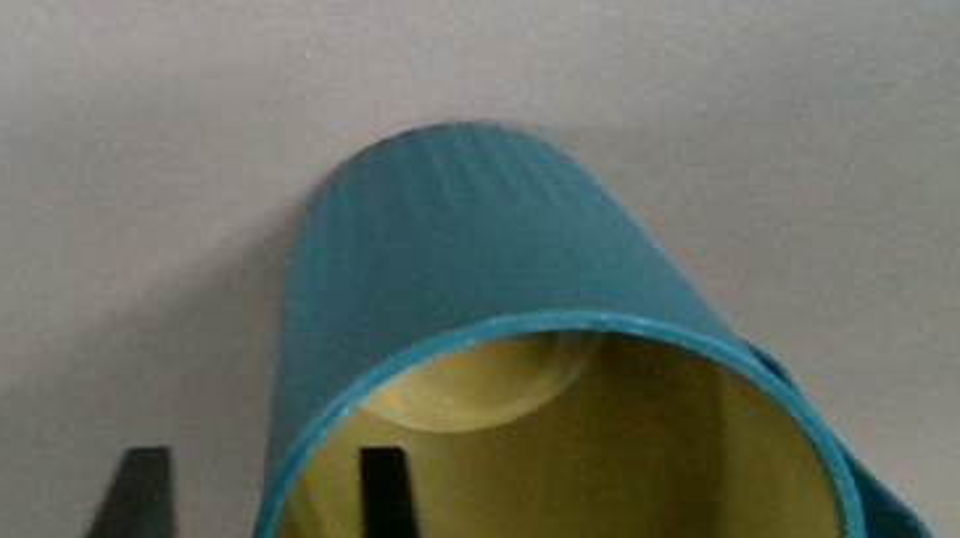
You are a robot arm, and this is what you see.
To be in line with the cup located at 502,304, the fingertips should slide 3.3 cm right.
